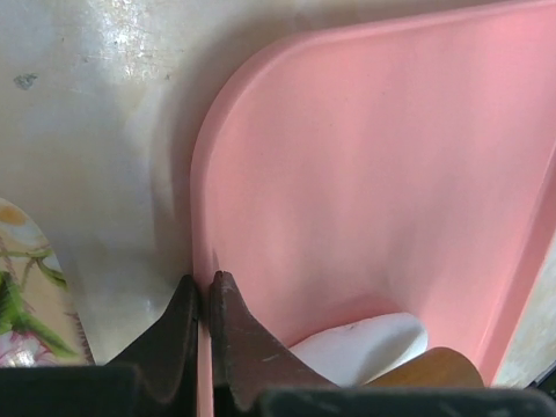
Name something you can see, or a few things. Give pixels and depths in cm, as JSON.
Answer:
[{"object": "pink board", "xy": [403, 151], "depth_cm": 18.9}]

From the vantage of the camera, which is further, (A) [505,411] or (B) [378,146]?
(B) [378,146]

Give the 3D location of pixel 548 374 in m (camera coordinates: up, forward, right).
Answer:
(-0.154, 0.495, 0.247)

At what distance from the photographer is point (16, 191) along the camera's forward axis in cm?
10.4

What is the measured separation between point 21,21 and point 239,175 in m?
0.069

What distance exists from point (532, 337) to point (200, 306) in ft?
1.237

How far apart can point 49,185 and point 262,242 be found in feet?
0.234

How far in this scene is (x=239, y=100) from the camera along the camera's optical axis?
126mm

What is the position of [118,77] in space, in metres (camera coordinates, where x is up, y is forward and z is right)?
(0.029, 0.109, -0.036)

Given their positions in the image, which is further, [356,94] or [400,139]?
[400,139]

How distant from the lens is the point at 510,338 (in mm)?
347

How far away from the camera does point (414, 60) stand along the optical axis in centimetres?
17.0

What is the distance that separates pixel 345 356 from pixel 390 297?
0.122 ft

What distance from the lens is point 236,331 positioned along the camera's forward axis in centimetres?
9.7

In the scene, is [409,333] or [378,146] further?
[409,333]

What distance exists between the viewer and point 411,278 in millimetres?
238

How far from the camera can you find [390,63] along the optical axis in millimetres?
163

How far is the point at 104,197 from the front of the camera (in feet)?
0.389
